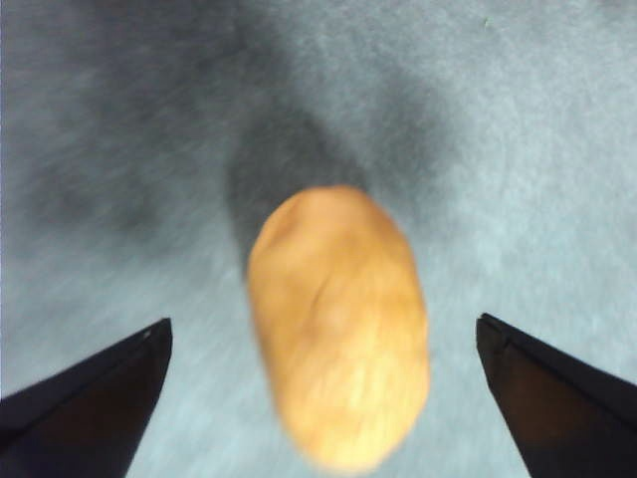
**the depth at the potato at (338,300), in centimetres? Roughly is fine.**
Depth: 13 centimetres.

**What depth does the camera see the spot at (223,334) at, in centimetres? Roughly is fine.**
18 centimetres or so.

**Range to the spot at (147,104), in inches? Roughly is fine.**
Around 7 inches.

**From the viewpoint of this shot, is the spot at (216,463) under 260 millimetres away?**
Yes.

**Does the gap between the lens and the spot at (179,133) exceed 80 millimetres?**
Yes.

